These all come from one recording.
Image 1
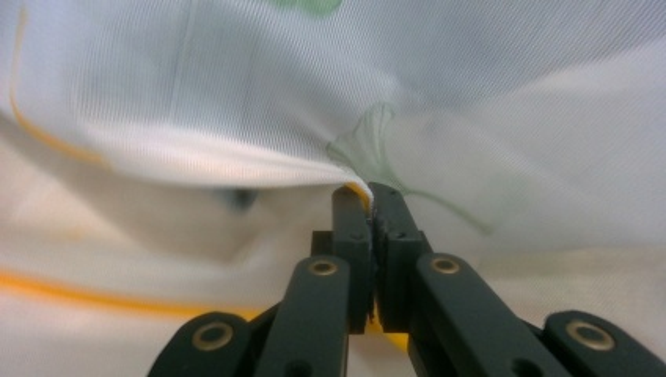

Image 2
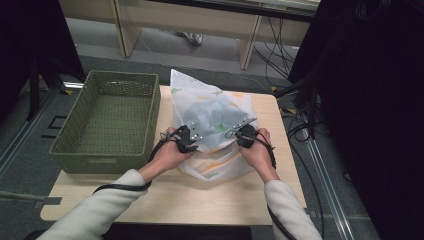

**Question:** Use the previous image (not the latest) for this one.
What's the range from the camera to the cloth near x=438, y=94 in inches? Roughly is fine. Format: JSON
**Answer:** {"answer_in": 6}

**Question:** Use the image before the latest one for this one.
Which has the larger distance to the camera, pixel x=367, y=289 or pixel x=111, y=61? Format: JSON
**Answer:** {"answer": "pixel x=111, y=61"}

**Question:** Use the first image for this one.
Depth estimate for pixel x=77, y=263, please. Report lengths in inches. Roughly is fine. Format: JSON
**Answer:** {"answer_in": 5}

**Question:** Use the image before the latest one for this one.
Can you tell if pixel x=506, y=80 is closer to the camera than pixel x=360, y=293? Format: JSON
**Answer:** {"answer": false}

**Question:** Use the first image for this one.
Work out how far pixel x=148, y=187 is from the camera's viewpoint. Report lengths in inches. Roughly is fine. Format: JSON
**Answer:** {"answer_in": 5}

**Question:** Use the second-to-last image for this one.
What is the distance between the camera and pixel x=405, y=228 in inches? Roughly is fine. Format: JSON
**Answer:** {"answer_in": 3}

